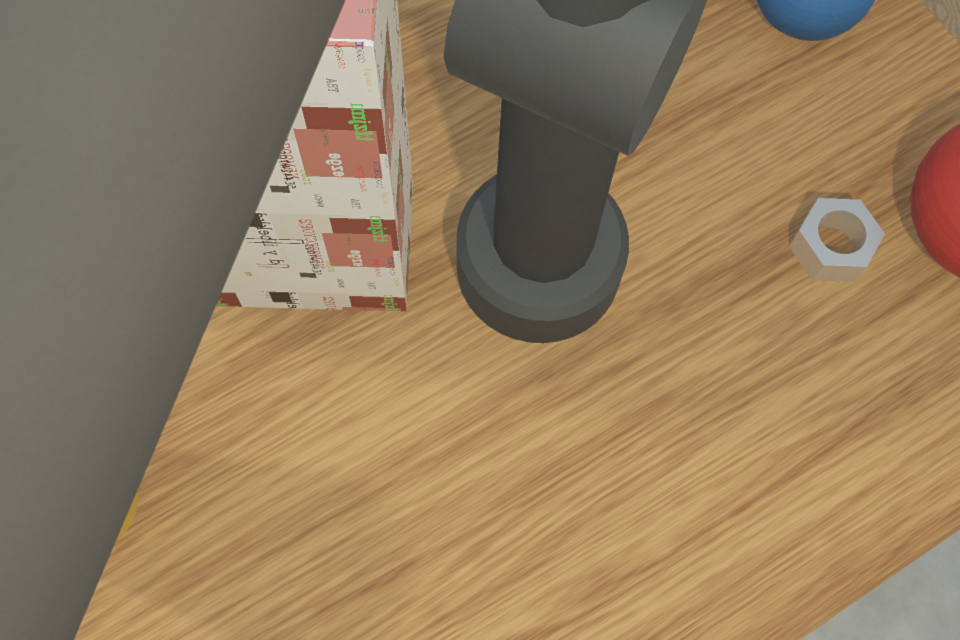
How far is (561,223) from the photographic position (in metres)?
0.40

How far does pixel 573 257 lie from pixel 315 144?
0.414 ft

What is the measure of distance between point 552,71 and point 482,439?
198 mm

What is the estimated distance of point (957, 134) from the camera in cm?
45.9

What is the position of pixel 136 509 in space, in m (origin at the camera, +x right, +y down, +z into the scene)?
(-0.139, 0.077, 0.451)

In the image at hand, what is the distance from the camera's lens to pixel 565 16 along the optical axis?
0.30 meters

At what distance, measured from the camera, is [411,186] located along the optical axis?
0.49 meters

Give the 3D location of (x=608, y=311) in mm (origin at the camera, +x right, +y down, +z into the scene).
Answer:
(56, -4, 486)

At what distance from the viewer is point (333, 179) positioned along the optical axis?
0.37 metres

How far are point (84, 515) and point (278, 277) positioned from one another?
1.164ft

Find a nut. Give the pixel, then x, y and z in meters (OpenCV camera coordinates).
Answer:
[849, 224], at (0.163, -0.042, 0.493)

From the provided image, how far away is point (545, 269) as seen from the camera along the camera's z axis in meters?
0.44

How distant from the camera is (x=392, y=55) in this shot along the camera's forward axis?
1.198 feet

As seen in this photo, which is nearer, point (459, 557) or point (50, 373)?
point (50, 373)

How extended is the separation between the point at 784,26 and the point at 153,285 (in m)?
0.47

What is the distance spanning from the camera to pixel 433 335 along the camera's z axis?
480 mm

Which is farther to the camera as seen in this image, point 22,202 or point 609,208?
point 609,208
